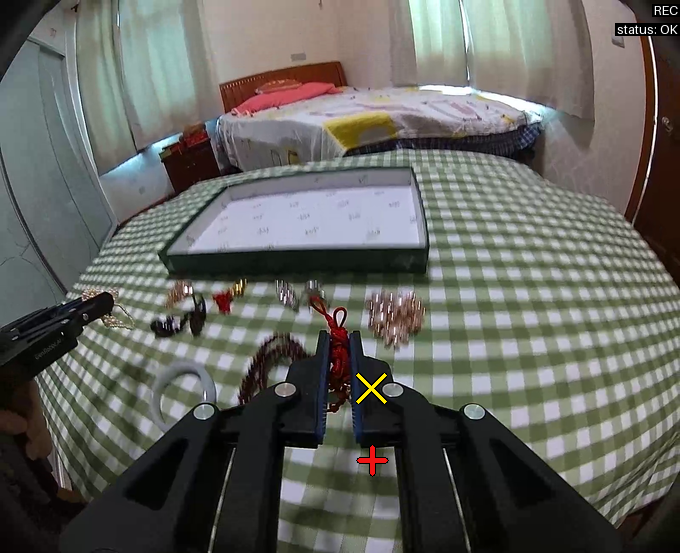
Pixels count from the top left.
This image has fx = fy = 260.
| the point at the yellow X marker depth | 7.6 cm |
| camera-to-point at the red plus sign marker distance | 13.2 cm |
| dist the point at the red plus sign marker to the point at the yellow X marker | 9.7 cm |
